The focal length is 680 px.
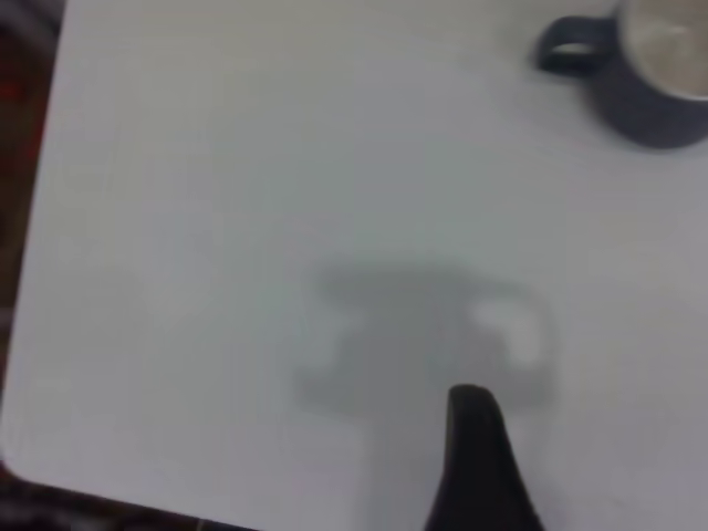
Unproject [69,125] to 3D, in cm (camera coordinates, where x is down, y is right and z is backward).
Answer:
(-10.5, -20.7, -48.3)

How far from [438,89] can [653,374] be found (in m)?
0.23

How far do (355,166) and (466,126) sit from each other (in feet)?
0.25

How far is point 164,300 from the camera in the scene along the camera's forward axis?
0.47 meters

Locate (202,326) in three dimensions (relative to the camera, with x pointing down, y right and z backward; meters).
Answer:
(0.036, -0.107, -0.460)

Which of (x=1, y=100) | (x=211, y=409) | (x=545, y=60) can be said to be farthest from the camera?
(x=1, y=100)

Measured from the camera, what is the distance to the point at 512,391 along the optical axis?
0.43 m

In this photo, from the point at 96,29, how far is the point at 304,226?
209 millimetres

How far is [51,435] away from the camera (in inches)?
18.46

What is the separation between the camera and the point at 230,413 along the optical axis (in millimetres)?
453

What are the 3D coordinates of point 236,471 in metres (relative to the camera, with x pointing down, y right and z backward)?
(0.131, -0.083, -0.450)

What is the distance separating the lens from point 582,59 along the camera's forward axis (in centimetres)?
40.8

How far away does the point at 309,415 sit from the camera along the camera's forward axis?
446 millimetres

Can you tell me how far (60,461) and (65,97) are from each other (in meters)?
0.25

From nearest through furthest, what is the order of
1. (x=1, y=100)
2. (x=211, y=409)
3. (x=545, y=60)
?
(x=545, y=60)
(x=211, y=409)
(x=1, y=100)

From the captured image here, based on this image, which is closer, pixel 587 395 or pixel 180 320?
pixel 587 395

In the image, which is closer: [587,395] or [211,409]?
[587,395]

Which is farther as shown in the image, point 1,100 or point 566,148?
point 1,100

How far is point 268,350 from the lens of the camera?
453 mm

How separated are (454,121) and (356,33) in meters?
0.09

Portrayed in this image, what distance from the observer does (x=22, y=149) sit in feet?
4.56

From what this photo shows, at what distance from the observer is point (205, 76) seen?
47.3 centimetres

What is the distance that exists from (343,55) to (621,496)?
0.33 m
